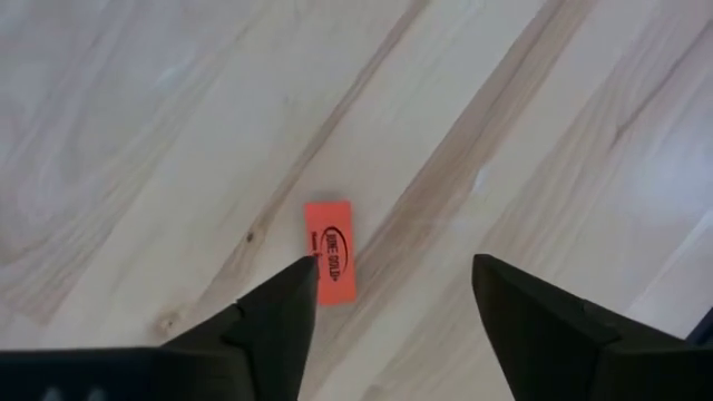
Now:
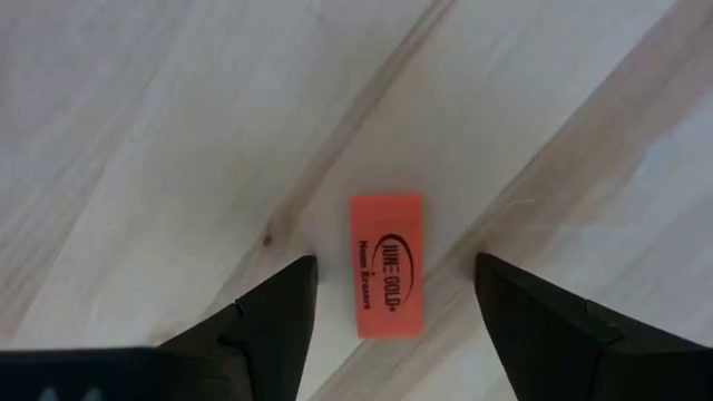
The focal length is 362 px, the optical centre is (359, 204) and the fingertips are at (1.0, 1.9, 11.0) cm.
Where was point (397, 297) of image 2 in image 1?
[337, 271]
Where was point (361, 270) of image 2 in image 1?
[313, 252]
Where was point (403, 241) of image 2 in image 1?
[339, 231]
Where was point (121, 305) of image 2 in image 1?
[137, 292]
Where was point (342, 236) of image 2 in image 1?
[300, 230]
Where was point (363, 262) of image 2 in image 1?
[314, 246]
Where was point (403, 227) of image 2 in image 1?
[339, 222]
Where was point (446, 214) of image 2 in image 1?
[366, 213]
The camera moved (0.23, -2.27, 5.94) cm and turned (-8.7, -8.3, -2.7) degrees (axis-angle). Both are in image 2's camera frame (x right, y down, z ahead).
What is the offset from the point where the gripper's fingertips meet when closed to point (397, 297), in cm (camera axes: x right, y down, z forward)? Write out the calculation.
Same point in image 1: (337, 271)
Lens distortion: small
Corrected for the turn = (337, 271) rotated by (8.7, 8.3, 2.7) degrees = (388, 215)
Shift in y = 215 - 297 = -82 px
Pixels from centre = 215 - 204 = 11 px
Depth = (focal length × move down - pixels from centre × move ahead) / shift = (362 × (-2.27) - 11 × 5.94) / (-82) = (-821.74 - 65.34) / (-82) = -887.08 / (-82) = 10.8 cm
Right of the camera = (x - centre x) × depth / focal length = (397 - 359) × 10.8 / 362 = 1.1 cm
Down from the camera = (y - centre y) × depth / focal length = (297 - 204) × 10.8 / 362 = 2.8 cm
Offset = (right, down, depth) - fingertips = (1.1, 2.8, 10.8) - (1.0, 1.9, 11.0) = (0.1, 0.9, -0.2) cm
Between the fingers? yes
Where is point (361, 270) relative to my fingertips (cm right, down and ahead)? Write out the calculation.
Same point in image 1: (313, 252)
Lens distortion: small
Corrected for the turn = (313, 252) rotated by (8.7, 8.3, 2.7) degrees = (365, 196)
Shift in y = 196 - 270 = -74 px
Pixels from centre = 196 - 204 = -8 px
Depth = (focal length × move down - pixels from centre × move ahead) / shift = (362 × (-2.27) - (-8) × 5.94) / (-74) = (-821.74 - (-47.52)) / (-74) = -774.22 / (-74) = 10.5 cm
Right of the camera = (x - centre x) × depth / focal length = (361 - 359) × 10.5 / 362 = 0.1 cm
Down from the camera = (y - centre y) × depth / focal length = (270 - 204) × 10.5 / 362 = 1.9 cm
Offset = (right, down, depth) - fingertips = (0.1, 1.9, 10.5) - (1.0, 1.9, 11.0) = (-0.9, 0.0, -0.5) cm
Between the fingers? yes
